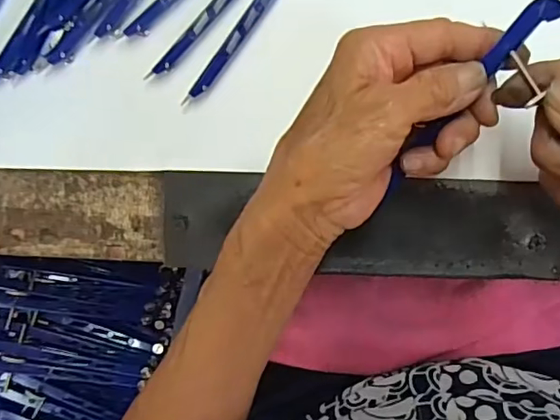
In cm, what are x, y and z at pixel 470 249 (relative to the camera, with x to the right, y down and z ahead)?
(10.3, 2.1, 28.2)

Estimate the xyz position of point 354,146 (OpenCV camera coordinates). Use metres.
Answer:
(0.030, -0.024, 0.208)

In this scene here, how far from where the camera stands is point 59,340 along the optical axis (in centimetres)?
43.2

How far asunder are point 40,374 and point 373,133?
33.6 centimetres

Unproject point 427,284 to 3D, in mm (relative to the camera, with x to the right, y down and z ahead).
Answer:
(97, 48, 344)

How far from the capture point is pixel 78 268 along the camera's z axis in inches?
16.98

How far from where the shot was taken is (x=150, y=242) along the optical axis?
0.316 meters

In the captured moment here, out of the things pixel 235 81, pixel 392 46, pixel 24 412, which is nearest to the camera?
pixel 392 46

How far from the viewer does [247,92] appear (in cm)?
30.4

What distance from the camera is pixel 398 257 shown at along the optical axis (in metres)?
0.286

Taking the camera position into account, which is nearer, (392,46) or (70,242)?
(392,46)

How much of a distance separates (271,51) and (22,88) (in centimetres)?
13.7

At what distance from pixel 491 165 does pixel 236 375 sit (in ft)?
0.548

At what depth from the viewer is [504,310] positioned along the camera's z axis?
35.3cm

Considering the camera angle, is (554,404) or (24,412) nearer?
(554,404)

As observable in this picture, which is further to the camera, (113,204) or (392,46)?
(113,204)

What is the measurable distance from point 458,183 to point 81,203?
0.678 feet

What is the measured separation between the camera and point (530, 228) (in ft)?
0.914

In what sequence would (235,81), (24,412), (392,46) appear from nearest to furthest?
1. (392,46)
2. (235,81)
3. (24,412)

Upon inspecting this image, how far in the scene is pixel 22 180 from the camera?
324 millimetres

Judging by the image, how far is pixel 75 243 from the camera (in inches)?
12.63

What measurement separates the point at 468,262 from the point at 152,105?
189 millimetres

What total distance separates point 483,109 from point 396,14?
90 millimetres
